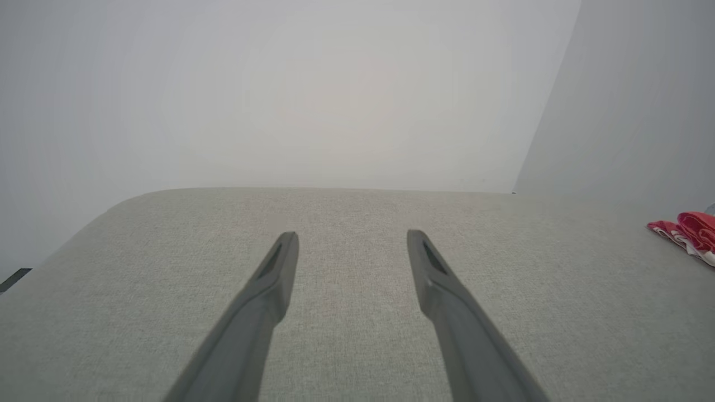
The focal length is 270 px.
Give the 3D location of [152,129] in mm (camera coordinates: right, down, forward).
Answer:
(-447, -135, 586)

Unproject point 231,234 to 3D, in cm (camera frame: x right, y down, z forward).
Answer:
(-15.7, 5.4, 33.9)

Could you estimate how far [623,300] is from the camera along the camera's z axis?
0.920 ft

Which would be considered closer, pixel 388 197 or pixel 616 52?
pixel 388 197

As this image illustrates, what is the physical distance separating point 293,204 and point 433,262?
14.09 inches

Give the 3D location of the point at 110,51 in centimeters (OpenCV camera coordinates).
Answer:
(-48.0, -27.3, 50.9)

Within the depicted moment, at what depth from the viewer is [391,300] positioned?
10.16 inches

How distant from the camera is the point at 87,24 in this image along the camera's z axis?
47.8 centimetres

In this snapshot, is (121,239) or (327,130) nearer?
(121,239)

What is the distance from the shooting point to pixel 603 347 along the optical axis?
232 millimetres

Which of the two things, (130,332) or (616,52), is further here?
(616,52)

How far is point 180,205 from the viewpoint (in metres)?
0.410

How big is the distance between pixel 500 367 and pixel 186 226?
394 millimetres

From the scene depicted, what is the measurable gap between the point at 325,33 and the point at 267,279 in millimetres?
575

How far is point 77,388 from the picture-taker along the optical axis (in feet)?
0.577

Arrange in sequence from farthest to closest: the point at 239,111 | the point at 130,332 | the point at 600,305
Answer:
the point at 239,111 → the point at 600,305 → the point at 130,332

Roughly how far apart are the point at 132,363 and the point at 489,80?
2.441ft

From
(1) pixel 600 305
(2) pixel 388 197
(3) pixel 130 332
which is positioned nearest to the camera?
(3) pixel 130 332

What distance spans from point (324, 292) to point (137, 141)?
60.0 cm

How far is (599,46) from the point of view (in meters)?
0.602

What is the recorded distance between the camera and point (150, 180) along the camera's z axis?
0.635 meters

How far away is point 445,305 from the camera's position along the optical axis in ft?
0.233

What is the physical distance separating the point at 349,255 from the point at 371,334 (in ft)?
0.317
